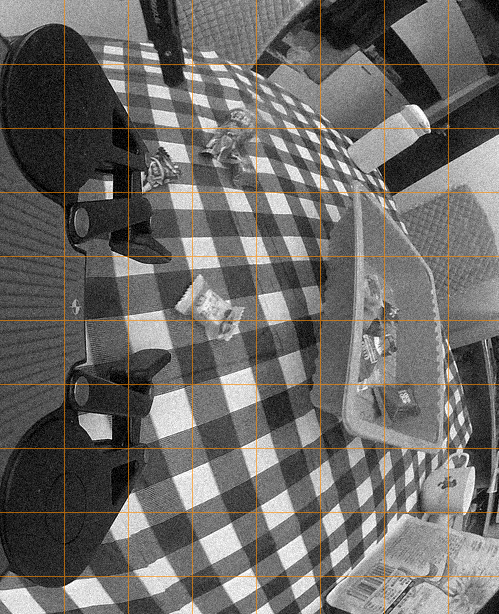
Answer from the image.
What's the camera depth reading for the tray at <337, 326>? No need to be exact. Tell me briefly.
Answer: Looks like 0.24 m.
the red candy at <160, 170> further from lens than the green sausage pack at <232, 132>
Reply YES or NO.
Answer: NO.
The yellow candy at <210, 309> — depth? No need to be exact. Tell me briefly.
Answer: 0.20 m from the camera.
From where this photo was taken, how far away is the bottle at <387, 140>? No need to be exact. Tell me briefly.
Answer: Close to 0.42 m.
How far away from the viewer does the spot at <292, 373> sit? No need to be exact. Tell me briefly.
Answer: It's 0.24 m away.
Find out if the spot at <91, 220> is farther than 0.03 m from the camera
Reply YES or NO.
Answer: YES.
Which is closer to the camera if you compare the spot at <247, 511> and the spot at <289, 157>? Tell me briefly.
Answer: Looks like the spot at <247, 511>.
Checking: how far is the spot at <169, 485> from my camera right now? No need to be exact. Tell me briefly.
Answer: Around 0.16 m.
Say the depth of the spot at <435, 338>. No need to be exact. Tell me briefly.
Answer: Estimated at 0.31 m.
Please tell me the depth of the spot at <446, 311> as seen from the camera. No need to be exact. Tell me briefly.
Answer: 1.09 m or so.
